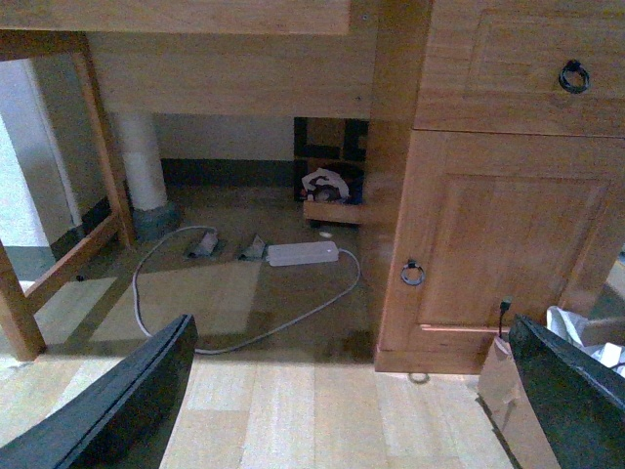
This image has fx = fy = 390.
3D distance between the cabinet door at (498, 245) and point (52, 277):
99.5 cm
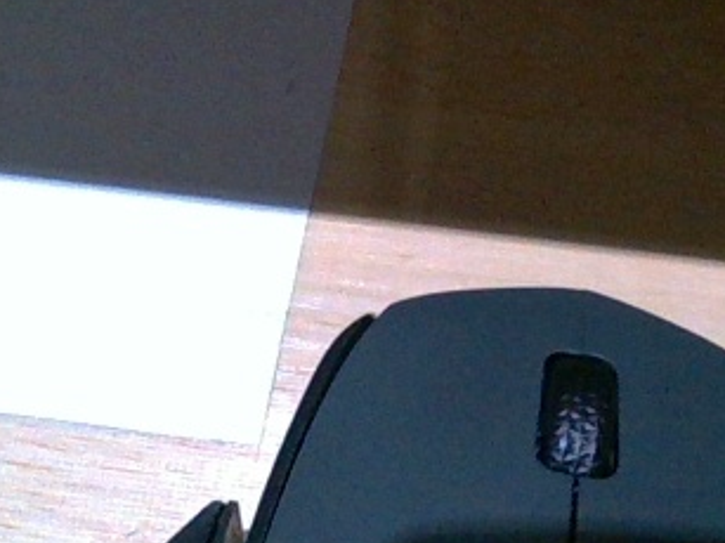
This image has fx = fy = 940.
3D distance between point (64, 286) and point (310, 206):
3.5 cm
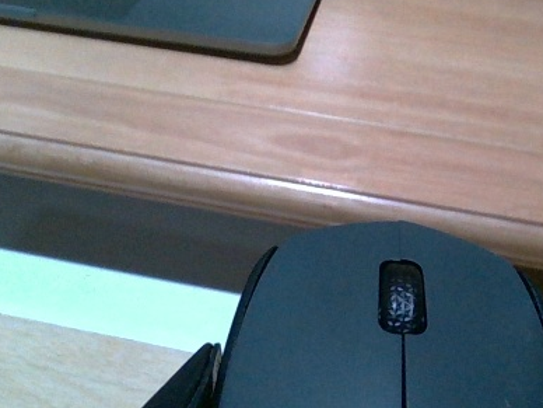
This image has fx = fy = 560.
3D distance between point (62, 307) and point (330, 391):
18.8 cm
